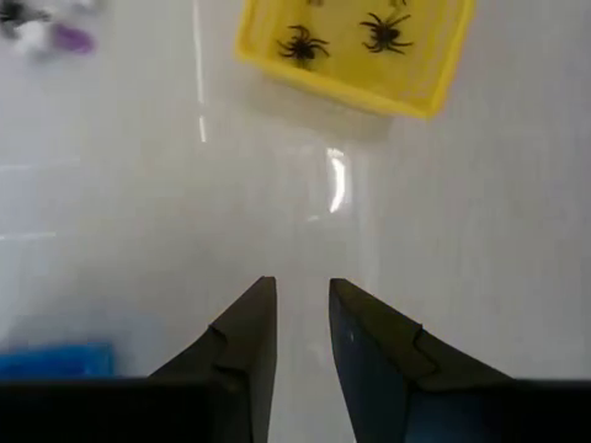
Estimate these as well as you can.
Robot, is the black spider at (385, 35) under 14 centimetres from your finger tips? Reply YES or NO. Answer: NO
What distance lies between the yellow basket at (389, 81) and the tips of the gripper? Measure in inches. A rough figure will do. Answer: 8 inches
